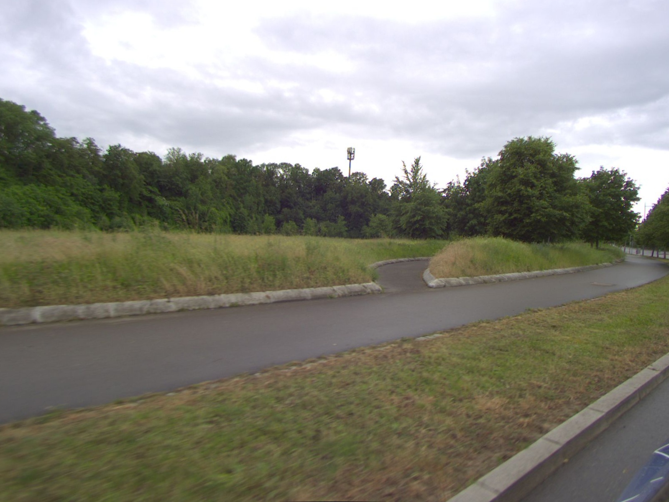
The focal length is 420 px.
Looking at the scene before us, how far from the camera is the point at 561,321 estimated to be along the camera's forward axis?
756 cm

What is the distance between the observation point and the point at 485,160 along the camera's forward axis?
44015 mm

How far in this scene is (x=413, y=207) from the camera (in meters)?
38.9

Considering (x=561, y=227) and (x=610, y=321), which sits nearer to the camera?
(x=610, y=321)

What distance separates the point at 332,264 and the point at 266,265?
6.91ft

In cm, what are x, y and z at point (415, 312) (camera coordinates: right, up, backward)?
(157, -115, -805)

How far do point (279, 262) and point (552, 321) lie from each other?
19.3 ft

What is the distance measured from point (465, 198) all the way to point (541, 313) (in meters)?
37.7

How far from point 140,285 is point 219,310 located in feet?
4.98

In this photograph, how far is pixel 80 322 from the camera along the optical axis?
6.46m

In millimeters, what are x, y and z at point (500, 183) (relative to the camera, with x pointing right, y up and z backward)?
(11280, 4384, -28131)

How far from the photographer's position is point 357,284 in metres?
10.6

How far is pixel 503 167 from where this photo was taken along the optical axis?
2701 cm

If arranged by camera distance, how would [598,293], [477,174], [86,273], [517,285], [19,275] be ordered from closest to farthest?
[19,275]
[86,273]
[598,293]
[517,285]
[477,174]

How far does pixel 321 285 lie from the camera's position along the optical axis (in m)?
9.99

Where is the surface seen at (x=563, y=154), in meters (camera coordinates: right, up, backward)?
(14.31, 5.81, -25.83)

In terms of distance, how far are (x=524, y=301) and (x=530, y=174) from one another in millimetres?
18114

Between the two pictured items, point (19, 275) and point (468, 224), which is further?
point (468, 224)

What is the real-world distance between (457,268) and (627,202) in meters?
37.5

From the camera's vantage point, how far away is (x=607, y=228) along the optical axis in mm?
41353

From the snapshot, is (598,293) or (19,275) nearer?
(19,275)

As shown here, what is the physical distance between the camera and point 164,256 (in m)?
8.62

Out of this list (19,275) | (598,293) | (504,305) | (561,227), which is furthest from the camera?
(561,227)
